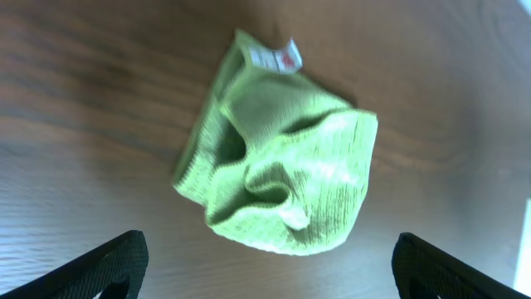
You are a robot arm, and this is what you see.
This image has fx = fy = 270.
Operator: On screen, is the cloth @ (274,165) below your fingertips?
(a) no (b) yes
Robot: (a) no
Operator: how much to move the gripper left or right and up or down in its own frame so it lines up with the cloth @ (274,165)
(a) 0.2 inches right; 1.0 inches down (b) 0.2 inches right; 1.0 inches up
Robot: (a) 0.2 inches right; 1.0 inches down
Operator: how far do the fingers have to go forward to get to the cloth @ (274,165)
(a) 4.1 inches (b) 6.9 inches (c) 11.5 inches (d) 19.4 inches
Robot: (a) 4.1 inches
